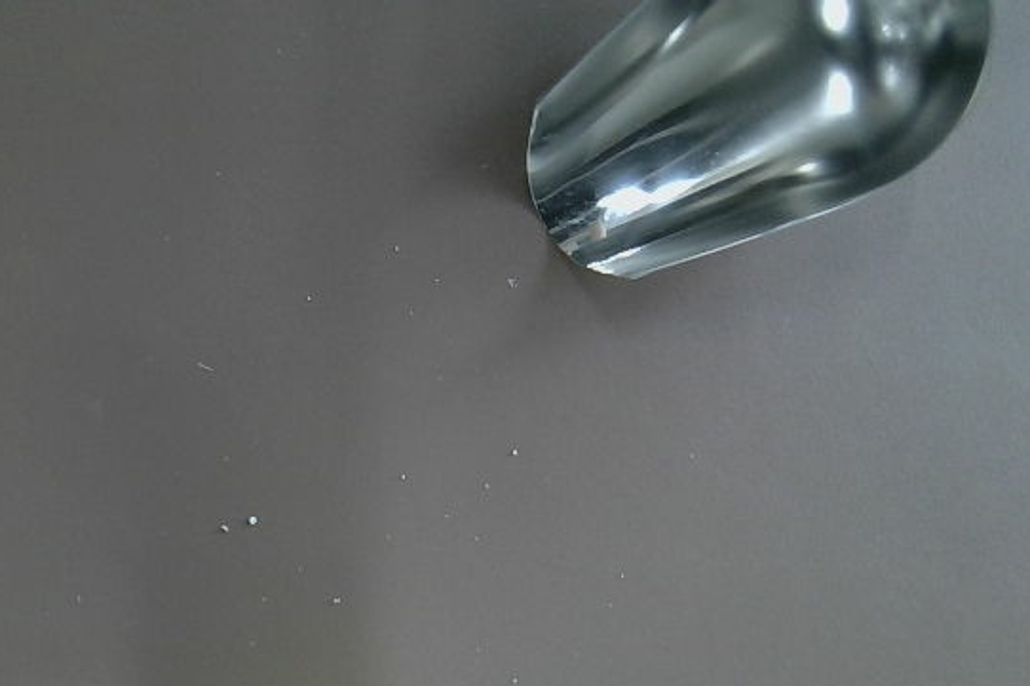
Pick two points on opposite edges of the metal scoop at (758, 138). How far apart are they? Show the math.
True size ≈ 13.3 cm
Edge pixels: (531, 138), (943, 138)
Apparent size = 943 − 531 = 412 px
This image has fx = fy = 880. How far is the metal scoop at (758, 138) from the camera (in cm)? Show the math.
Depth = focal length × true size / apparent size = 880 × 13.3 / 412 = 28.4 cm
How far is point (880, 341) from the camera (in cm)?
32.5
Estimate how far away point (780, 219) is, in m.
0.297
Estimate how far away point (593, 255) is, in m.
0.319
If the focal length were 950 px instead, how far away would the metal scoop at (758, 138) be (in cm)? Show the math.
Depth = focal length × true size / apparent size = 950 × 13.3 / 412 = 30.7 cm
